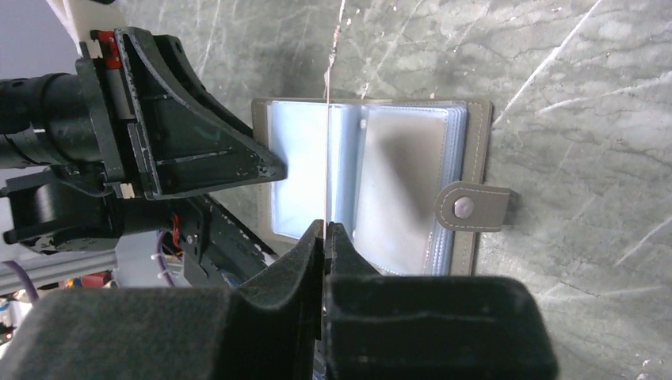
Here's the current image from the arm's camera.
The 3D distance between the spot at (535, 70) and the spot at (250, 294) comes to 0.153m.
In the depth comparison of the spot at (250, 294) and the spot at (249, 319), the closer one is the spot at (249, 319).
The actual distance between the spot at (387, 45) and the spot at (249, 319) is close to 0.196m.
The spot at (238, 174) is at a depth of 0.229m.
